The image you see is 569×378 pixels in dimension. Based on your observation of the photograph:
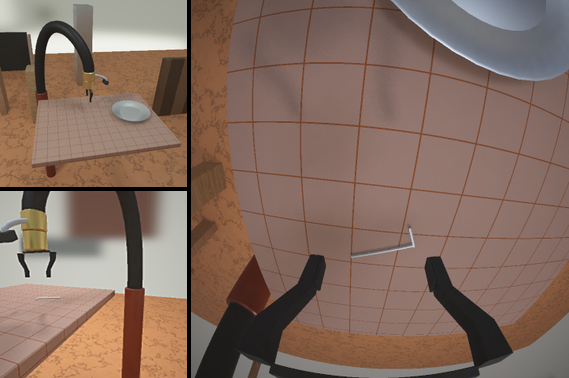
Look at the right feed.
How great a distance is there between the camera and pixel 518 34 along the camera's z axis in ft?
0.40

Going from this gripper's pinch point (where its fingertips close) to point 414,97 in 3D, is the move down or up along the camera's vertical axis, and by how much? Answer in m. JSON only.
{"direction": "up", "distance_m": 0.129}

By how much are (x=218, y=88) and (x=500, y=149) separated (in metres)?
1.53

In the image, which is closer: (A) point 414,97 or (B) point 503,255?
(A) point 414,97

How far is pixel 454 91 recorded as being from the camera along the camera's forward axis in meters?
0.16

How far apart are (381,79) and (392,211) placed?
132mm

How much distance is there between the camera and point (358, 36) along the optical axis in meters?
0.14

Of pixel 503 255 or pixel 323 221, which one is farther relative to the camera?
pixel 503 255

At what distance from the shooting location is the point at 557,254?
25.2 cm

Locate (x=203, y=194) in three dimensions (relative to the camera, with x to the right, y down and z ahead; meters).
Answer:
(-1.161, 0.034, 0.979)

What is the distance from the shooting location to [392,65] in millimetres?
150

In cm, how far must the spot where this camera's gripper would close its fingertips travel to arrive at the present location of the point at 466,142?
13.7

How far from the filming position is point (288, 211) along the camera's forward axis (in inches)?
8.54

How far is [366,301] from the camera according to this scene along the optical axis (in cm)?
29.0

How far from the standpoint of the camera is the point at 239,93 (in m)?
0.16

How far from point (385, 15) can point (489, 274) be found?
0.35m

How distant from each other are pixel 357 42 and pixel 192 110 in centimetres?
166.4

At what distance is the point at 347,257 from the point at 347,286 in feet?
0.21

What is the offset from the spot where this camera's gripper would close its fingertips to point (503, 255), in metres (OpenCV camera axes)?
(0.182, 0.046, 0.114)

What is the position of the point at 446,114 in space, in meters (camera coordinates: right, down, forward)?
(0.060, -0.067, 0.168)

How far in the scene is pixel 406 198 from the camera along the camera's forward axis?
0.21m

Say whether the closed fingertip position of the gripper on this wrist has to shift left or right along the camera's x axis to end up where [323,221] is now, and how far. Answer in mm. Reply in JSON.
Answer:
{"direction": "left", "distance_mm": 61}

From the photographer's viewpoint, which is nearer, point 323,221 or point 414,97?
point 414,97

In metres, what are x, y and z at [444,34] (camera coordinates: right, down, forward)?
(0.050, -0.120, 0.120)

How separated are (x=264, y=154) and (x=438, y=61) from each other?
0.630 ft
